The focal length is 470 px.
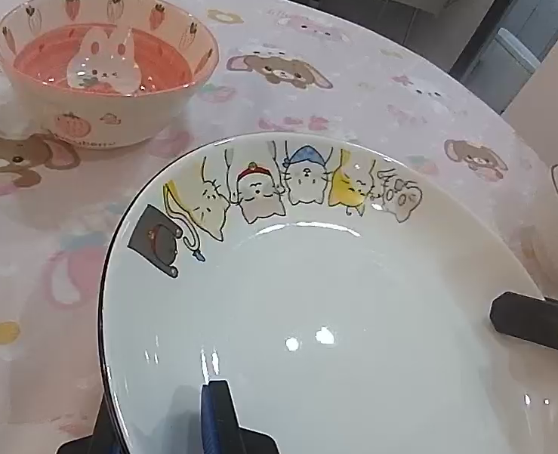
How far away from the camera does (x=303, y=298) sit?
0.604ft

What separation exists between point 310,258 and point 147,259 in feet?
0.26

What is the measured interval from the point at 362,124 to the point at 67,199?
24.0 centimetres

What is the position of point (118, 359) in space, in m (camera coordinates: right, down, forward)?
(-0.040, 0.033, 0.109)

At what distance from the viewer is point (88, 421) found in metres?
0.16

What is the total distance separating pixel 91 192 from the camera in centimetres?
22.7

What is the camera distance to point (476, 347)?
7.90 inches

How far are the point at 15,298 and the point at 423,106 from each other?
40.1cm

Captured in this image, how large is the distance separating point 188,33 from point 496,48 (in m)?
2.47

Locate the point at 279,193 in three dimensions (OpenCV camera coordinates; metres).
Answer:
(0.001, -0.014, 0.194)

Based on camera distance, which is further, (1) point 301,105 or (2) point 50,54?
(1) point 301,105

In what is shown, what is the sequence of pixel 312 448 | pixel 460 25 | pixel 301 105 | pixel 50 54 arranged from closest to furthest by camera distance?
1. pixel 312 448
2. pixel 50 54
3. pixel 301 105
4. pixel 460 25

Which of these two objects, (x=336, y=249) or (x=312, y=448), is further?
(x=336, y=249)

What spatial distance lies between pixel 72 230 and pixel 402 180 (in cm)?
16.2

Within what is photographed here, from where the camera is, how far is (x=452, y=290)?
0.22m

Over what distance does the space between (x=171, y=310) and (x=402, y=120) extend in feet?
1.06

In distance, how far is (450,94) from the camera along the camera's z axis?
495mm

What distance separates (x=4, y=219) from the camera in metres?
0.20

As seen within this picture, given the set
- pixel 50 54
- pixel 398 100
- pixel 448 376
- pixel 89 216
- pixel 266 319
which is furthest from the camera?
pixel 398 100

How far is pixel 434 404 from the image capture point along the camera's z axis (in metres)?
0.18

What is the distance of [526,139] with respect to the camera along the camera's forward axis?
0.65 m

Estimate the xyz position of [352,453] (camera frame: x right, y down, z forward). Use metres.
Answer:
(0.030, 0.080, 0.154)
